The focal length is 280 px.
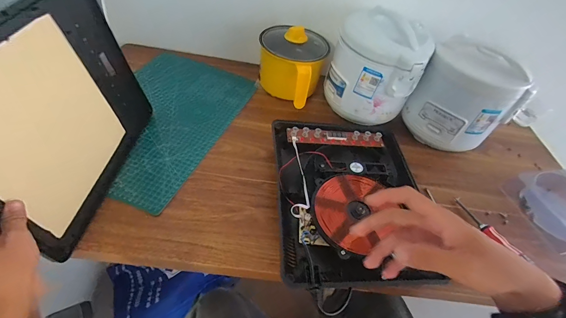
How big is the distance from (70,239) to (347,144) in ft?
1.67

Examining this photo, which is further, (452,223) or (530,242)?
(530,242)

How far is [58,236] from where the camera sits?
0.41 metres

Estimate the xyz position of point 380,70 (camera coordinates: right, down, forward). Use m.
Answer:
(0.205, -0.185, 0.597)

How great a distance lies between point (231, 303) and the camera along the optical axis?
558mm

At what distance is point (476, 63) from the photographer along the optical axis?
2.055ft

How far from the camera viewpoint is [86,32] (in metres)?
0.46

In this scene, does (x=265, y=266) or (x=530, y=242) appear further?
(x=530, y=242)

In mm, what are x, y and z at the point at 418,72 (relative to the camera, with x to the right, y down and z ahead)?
(286, -183, 599)

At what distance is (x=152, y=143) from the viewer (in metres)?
0.58

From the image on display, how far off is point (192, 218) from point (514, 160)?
78.0cm

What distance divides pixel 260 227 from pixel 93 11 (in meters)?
0.46

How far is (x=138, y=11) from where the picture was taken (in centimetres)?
92.8

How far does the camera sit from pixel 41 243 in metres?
0.38

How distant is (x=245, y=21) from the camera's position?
0.96m

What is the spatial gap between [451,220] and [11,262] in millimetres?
440

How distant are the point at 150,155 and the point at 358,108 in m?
0.47

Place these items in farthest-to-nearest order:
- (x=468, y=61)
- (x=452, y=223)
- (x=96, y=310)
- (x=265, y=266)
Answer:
(x=96, y=310) > (x=468, y=61) > (x=265, y=266) > (x=452, y=223)

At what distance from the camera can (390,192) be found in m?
0.29

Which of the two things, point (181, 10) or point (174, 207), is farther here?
point (181, 10)

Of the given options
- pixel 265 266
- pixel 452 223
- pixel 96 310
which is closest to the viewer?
pixel 452 223

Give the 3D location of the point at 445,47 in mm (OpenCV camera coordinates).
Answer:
(379, -261, 665)

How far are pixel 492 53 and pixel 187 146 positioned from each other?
26.24 inches
